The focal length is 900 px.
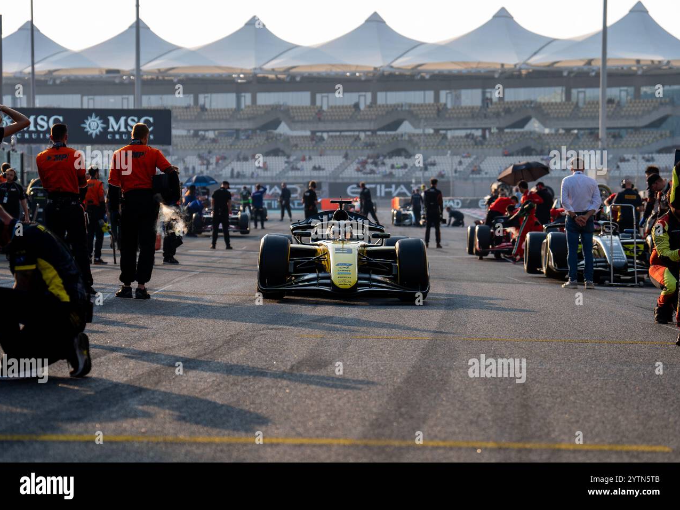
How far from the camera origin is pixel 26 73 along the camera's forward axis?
2975 inches

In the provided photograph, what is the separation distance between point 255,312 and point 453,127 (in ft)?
221

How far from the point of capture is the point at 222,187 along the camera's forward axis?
20.3 m

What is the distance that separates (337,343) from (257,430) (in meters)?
2.74

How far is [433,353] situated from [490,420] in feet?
6.69

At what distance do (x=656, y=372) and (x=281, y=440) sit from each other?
10.00ft

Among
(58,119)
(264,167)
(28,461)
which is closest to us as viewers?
(28,461)

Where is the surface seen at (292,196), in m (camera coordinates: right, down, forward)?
(-3.17, -3.90, 60.19)

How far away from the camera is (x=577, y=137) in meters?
69.4

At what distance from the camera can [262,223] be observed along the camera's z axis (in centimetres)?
3225

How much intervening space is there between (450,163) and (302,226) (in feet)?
175

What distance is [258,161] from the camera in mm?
68436

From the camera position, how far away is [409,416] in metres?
4.55

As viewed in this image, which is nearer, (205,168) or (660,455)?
(660,455)

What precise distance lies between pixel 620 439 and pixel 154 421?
221cm

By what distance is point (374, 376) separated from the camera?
561 centimetres

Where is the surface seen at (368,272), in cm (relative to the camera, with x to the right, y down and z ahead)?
(33, 20, 1022)

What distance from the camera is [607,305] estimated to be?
1018cm

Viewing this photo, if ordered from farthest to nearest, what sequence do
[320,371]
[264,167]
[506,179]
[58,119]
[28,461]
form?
[264,167]
[58,119]
[506,179]
[320,371]
[28,461]

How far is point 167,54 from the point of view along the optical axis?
7412 cm

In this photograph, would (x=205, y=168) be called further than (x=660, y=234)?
Yes
